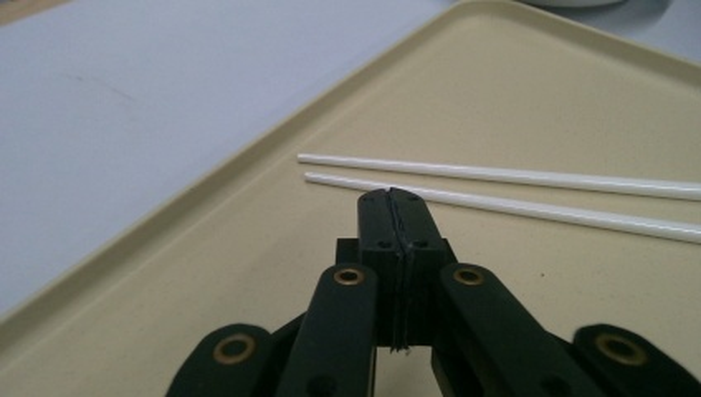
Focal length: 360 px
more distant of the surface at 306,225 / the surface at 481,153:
surface at 481,153
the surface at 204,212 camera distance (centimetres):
15.1
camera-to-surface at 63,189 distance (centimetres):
16.4
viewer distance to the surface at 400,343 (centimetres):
7.6
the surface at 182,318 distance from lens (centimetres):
12.7
